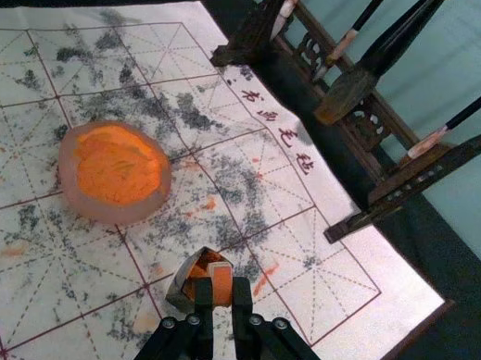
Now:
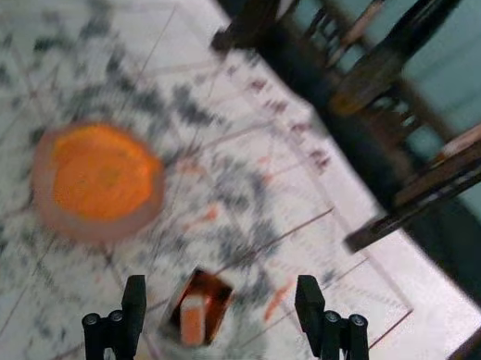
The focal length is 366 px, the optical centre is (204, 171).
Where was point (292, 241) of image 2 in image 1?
[279, 230]
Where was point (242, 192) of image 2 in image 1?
[237, 187]
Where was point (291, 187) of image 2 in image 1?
[279, 185]
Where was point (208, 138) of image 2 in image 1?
[208, 140]
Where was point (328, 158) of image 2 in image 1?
[312, 162]
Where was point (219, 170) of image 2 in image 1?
[217, 168]
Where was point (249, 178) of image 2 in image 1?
[243, 175]
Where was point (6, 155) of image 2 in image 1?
[35, 148]
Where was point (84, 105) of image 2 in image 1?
[101, 108]
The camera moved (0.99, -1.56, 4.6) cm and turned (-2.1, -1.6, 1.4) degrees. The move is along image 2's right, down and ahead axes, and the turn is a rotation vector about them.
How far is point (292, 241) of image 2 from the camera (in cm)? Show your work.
Same point in image 1: (279, 230)
Lens distortion: small
Without the rotation = (279, 230) rotated by (2.1, 1.6, -1.4) degrees = (291, 215)
Shift in y = 215 - 241 = -26 px
Pixels from centre = 215 - 171 = 44 px
Depth = (focal length × move down - pixels from centre × move ahead) / shift = (366 × (-1.56) - 44 × 4.6) / (-26) = (-570.96 - 202.4) / (-26) = -773.36 / (-26) = 29.7 cm
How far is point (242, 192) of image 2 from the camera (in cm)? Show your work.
Same point in image 1: (237, 187)
Lens distortion: small
Without the rotation = (237, 187) rotated by (2.1, 1.6, -1.4) degrees = (248, 173)
Shift in y = 173 - 192 = -19 px
Pixels from centre = 173 - 171 = 2 px
Depth = (focal length × move down - pixels from centre × move ahead) / shift = (366 × (-1.56) - 2 × 4.6) / (-19) = (-570.96 - 9.2) / (-19) = -580.16 / (-19) = 30.5 cm
